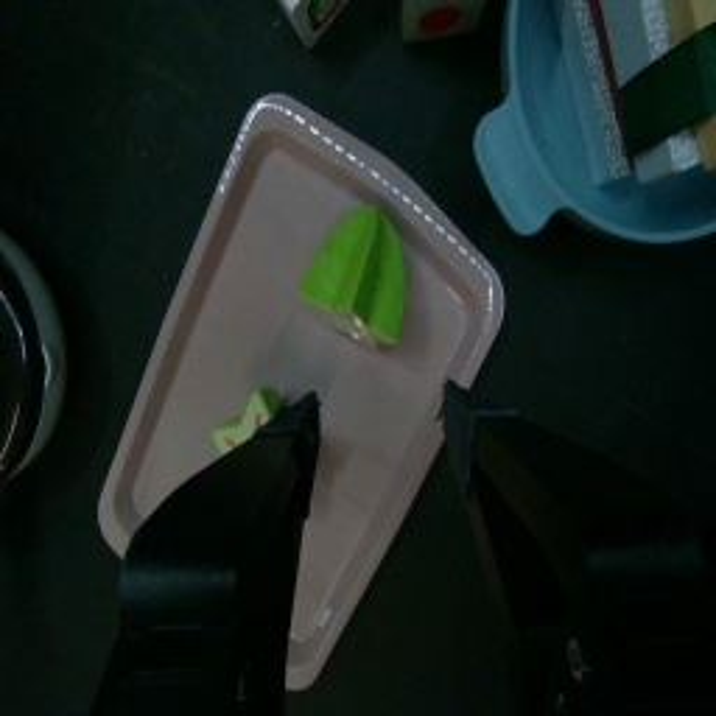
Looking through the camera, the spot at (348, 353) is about 24 centimetres away.
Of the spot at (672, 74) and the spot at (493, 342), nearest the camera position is the spot at (672, 74).
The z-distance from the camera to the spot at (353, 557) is 25 centimetres.
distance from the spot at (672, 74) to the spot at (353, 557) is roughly 22 centimetres
